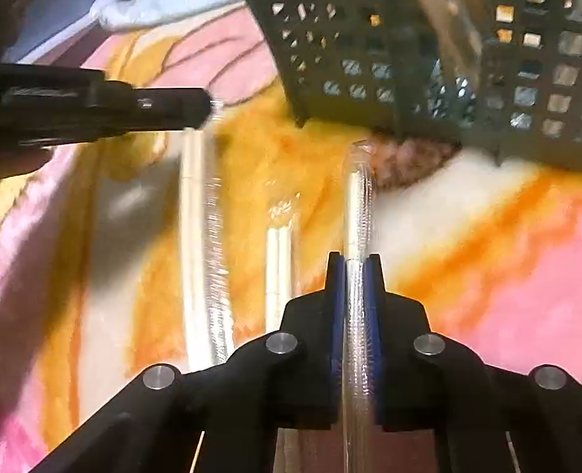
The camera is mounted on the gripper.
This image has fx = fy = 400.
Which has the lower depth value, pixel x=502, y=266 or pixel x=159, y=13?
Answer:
Pixel x=502, y=266 is closer to the camera.
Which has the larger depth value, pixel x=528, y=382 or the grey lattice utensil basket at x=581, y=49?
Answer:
That's the grey lattice utensil basket at x=581, y=49.
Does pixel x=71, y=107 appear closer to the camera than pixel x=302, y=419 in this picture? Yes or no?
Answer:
no
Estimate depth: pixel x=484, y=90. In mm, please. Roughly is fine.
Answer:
It's 133 mm away.
